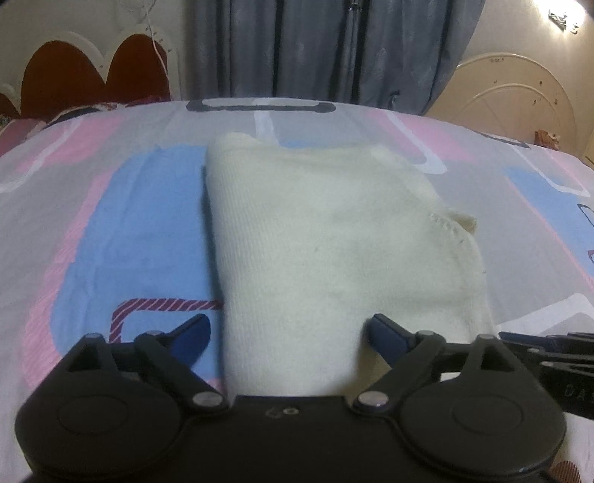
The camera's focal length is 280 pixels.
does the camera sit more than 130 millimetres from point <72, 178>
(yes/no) yes
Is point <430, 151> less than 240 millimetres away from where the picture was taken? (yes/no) no
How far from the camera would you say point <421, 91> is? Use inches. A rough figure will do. approximately 44 inches
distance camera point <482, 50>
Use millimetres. approximately 1011 millimetres
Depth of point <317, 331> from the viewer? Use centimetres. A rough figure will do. approximately 12 centimetres
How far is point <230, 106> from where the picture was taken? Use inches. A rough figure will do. approximately 14 inches
